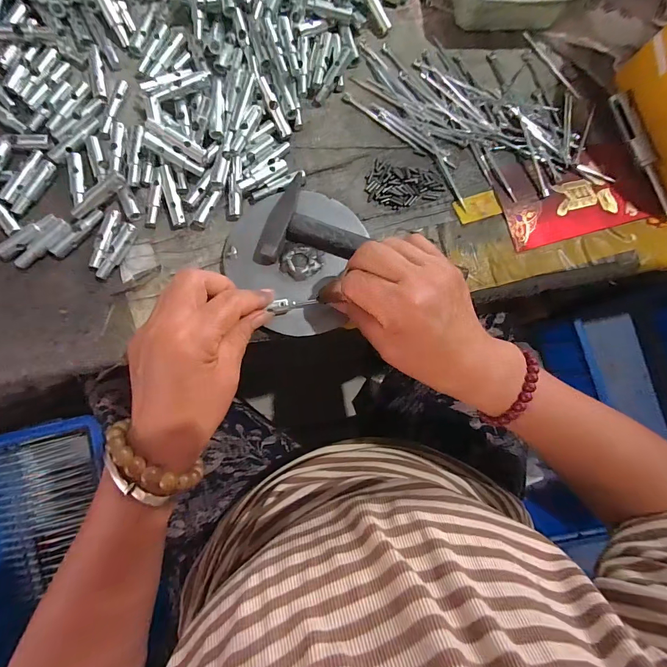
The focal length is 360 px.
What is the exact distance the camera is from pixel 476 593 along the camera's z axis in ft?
0.669

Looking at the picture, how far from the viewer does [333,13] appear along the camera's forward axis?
34.0cm

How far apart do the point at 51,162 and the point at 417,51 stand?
35.5 cm

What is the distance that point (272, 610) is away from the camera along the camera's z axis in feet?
0.758

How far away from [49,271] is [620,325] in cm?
105.4

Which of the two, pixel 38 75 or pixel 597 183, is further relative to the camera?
pixel 597 183

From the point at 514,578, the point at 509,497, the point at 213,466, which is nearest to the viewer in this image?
the point at 514,578

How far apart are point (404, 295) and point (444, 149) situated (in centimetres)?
19.8

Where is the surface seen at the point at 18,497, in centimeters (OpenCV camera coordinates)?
(-49.1, 25.5, 56.6)

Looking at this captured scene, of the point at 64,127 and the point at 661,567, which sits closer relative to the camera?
the point at 661,567

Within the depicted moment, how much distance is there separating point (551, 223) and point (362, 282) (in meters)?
0.228

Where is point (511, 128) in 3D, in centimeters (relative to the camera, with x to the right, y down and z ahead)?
(17.4, -20.1, 35.0)

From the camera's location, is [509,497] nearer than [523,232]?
No

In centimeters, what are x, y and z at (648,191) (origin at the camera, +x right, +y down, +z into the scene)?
(32.1, -14.5, 36.1)

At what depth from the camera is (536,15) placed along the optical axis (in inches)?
14.15

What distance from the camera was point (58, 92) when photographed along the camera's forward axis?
12.44 inches

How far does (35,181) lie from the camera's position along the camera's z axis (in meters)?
0.306

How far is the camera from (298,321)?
11.94 inches

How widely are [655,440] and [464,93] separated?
0.352m

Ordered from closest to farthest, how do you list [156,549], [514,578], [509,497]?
[514,578] < [156,549] < [509,497]

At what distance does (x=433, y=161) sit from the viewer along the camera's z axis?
1.128 feet

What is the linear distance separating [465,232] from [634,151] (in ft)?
0.659

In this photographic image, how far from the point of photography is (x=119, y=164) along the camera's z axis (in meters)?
0.307
